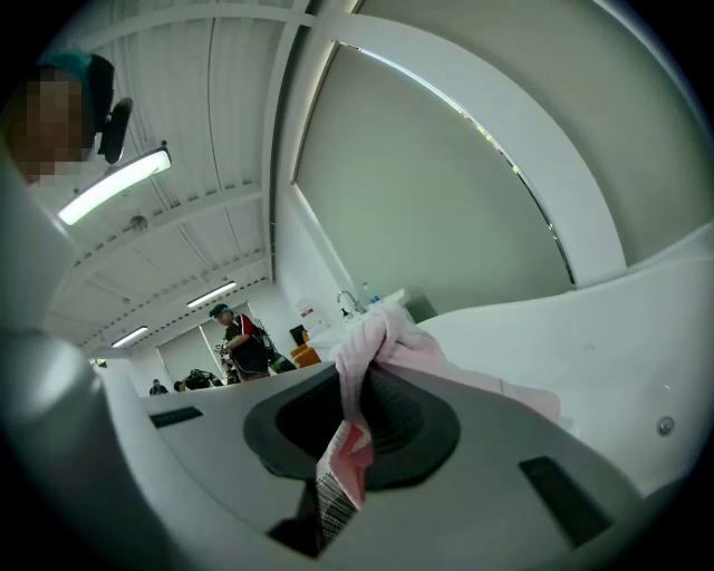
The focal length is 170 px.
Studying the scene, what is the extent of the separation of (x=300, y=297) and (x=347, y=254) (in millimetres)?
1876

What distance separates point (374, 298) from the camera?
1160mm

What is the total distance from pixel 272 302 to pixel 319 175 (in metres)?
3.967

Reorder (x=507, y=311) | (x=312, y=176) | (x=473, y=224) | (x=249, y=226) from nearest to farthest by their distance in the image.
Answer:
(x=507, y=311), (x=473, y=224), (x=312, y=176), (x=249, y=226)

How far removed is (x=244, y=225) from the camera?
8.081ft

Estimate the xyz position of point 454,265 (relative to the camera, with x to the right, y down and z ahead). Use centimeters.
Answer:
(53.5, -7.5, 84.9)

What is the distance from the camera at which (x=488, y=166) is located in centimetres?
52.7

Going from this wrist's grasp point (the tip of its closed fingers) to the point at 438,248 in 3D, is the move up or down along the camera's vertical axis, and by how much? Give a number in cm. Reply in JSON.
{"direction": "up", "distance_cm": 23.0}

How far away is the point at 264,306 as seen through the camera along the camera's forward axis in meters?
4.298

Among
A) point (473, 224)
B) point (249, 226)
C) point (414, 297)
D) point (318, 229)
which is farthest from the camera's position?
point (249, 226)

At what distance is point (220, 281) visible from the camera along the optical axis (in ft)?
10.392

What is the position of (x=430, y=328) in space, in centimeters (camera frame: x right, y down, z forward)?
(34.5, 23.2, 74.6)

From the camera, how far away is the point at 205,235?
2.034 meters

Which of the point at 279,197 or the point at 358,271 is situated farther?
the point at 279,197

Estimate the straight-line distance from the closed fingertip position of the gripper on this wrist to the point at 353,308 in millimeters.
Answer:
1513

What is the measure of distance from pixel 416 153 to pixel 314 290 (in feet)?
6.560

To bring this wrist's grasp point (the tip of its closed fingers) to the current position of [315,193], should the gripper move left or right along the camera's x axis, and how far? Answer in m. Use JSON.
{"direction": "left", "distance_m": 0.429}

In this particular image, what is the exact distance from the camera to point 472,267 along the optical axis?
30.42 inches

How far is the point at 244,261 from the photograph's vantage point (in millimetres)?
3225

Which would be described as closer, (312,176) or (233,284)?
(312,176)

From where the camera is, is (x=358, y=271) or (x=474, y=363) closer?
(x=474, y=363)

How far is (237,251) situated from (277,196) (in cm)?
166.3

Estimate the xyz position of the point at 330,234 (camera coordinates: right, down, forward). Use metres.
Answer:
(-0.272, -0.463, 1.689)

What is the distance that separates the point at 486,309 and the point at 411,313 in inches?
26.48

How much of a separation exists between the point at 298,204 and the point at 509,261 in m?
1.973

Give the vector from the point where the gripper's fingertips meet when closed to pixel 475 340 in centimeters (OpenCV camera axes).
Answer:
(51.7, 21.0, 50.8)

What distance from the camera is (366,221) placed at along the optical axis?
123.1cm
